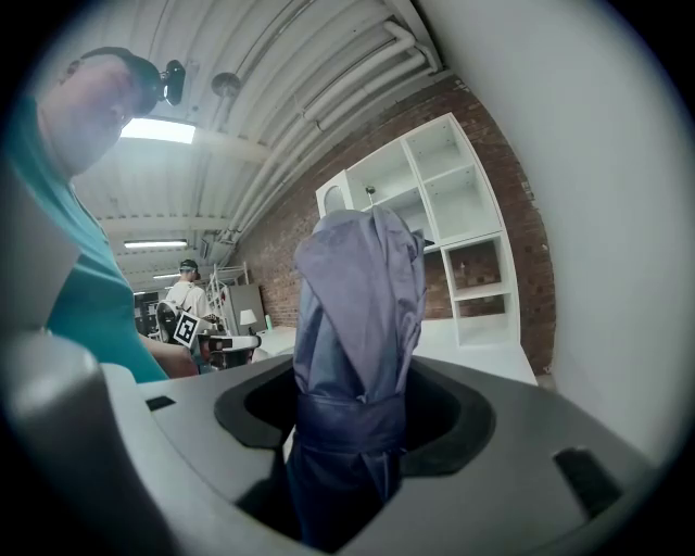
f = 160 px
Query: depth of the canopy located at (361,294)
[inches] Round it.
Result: 3 inches
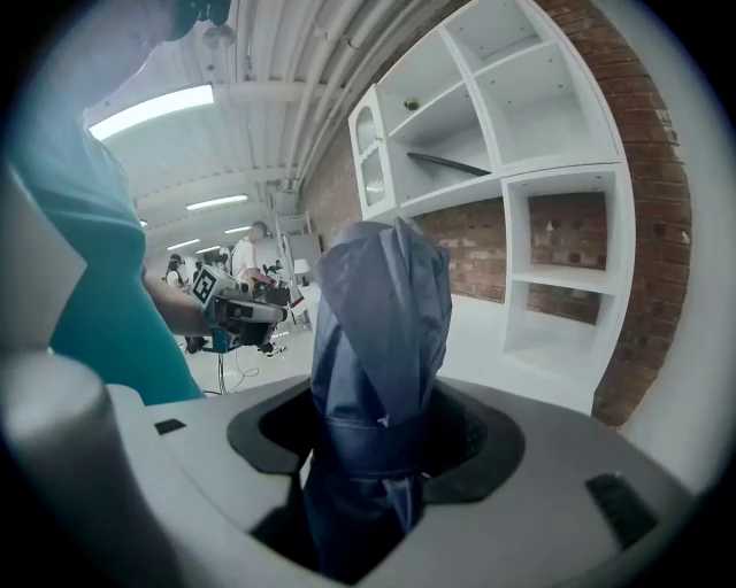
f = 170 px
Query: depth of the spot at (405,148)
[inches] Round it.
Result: 25 inches
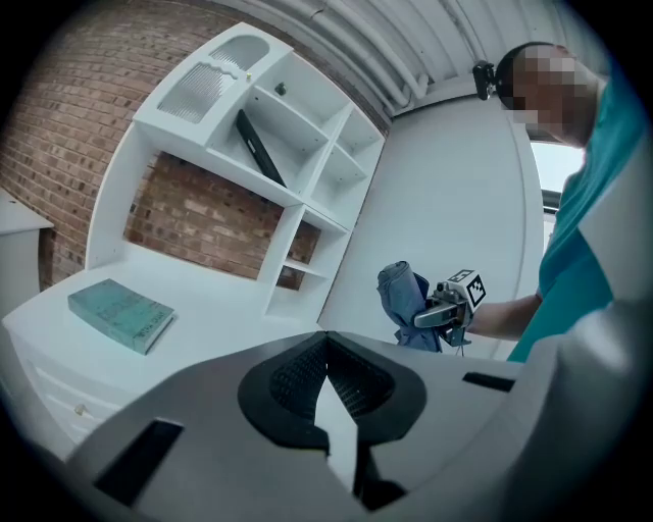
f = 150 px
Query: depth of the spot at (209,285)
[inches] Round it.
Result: 25 inches
